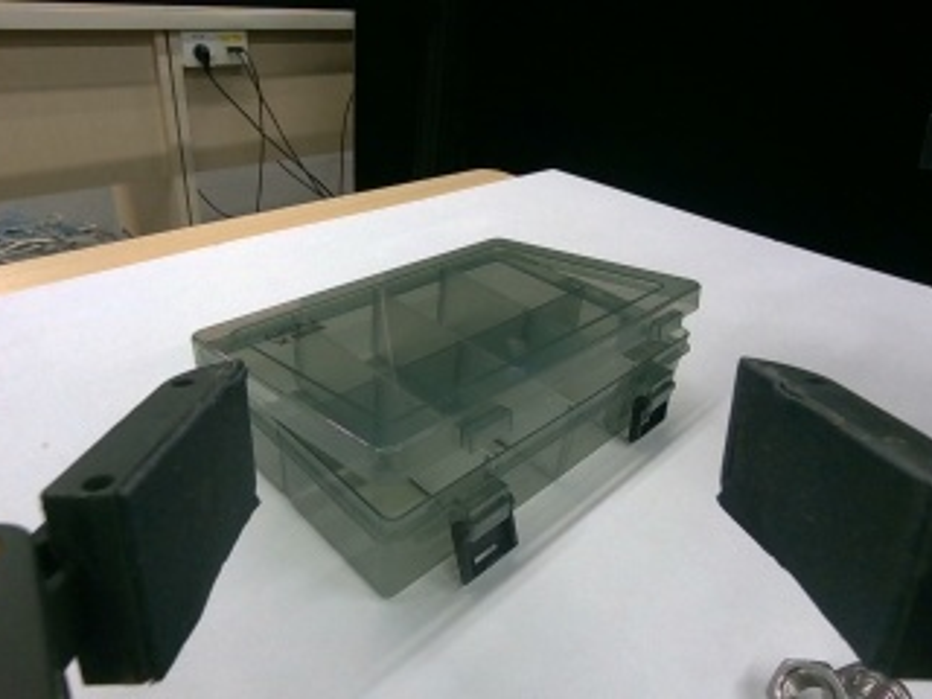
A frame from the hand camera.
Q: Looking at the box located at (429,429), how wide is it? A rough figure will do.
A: 20 cm
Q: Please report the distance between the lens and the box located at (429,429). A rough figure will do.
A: 20 cm
